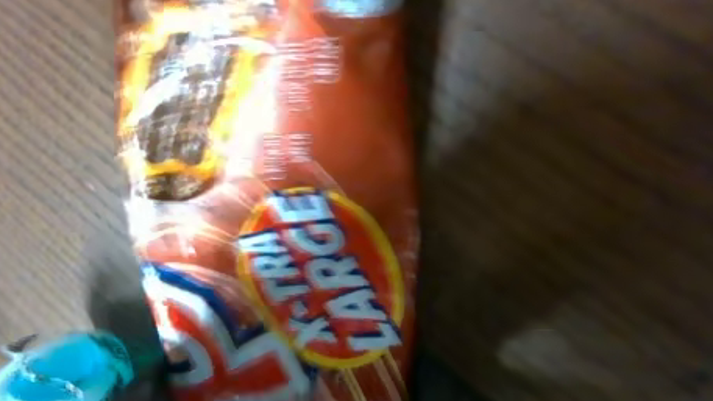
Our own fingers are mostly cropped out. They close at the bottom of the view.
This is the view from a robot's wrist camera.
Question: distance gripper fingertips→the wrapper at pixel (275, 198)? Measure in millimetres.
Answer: 44 mm.

